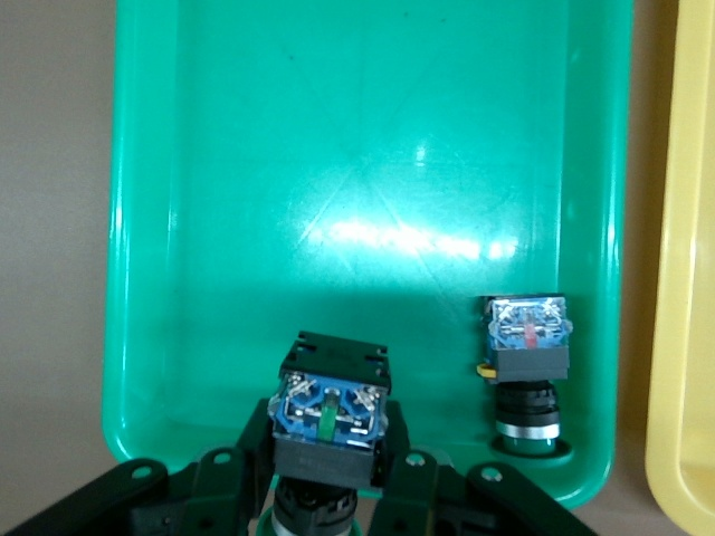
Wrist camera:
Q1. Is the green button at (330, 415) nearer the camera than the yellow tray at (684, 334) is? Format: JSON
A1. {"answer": true}

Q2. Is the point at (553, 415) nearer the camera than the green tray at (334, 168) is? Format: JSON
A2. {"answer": true}

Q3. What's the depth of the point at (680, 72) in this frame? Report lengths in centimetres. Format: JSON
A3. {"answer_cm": 19}

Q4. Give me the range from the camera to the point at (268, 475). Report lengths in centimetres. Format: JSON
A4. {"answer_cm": 14}

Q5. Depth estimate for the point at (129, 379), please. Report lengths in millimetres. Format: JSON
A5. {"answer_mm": 228}

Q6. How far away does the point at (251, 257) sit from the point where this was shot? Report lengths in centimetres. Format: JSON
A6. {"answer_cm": 24}

